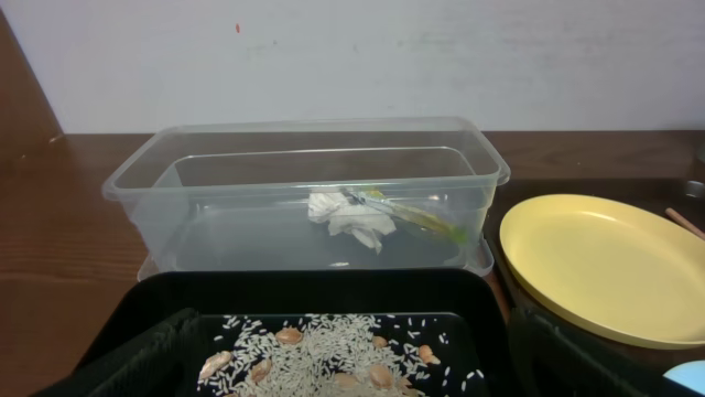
[request] Would the gripper still be short of the pale-yellow plate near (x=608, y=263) after advancing 10 centimeters in the direction it points?
A: No B: Yes
[reply] B
[request] How far must I translate sideways so my jaws align with the pale-yellow plate?
A: left by 23.4 centimeters B: right by 23.4 centimeters
[reply] B
